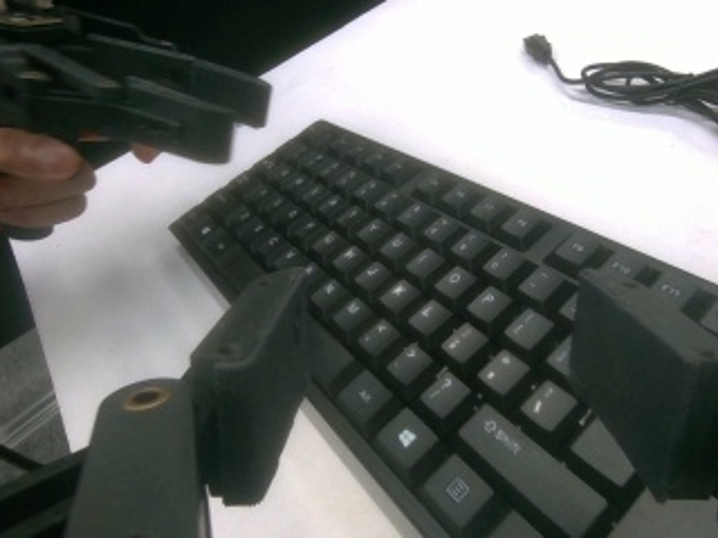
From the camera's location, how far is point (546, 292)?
176 mm

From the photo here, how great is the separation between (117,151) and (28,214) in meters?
0.23

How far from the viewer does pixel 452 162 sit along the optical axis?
293 mm

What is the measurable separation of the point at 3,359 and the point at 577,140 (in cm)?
162.2

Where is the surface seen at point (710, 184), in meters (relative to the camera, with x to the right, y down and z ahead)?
(0.163, -0.039, 0.213)

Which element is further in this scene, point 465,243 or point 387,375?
point 465,243

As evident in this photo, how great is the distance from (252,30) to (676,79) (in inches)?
17.91

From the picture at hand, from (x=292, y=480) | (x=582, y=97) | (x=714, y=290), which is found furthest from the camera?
(x=582, y=97)

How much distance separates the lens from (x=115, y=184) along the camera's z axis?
0.42m

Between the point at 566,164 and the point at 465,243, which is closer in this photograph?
the point at 465,243

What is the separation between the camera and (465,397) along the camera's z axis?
0.16 metres

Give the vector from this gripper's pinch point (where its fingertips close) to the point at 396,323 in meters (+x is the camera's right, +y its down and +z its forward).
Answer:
(-0.002, 0.016, 0.087)

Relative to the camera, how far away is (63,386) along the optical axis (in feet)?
0.87

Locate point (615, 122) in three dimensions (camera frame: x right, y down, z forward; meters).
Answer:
(0.147, -0.084, 0.268)

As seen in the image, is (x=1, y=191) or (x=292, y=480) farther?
(x=1, y=191)

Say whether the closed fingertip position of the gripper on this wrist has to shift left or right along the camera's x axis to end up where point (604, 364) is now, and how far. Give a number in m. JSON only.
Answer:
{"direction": "right", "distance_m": 0.026}

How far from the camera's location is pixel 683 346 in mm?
65

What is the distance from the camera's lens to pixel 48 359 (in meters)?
0.29

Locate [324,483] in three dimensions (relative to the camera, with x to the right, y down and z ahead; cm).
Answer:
(-1.2, 7.8, 17.9)

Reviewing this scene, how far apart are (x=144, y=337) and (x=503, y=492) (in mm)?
207

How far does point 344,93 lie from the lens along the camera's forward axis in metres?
0.41

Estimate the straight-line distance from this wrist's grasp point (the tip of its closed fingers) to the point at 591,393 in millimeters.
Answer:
39

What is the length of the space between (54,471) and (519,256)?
0.546ft

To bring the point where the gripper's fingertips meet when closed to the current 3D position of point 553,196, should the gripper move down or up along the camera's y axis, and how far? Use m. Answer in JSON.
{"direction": "up", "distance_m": 0.044}

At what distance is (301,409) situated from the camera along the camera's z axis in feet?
0.67

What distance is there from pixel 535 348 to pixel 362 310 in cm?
7.2

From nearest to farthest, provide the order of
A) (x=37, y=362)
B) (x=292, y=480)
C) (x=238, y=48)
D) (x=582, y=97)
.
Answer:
(x=292, y=480), (x=582, y=97), (x=238, y=48), (x=37, y=362)
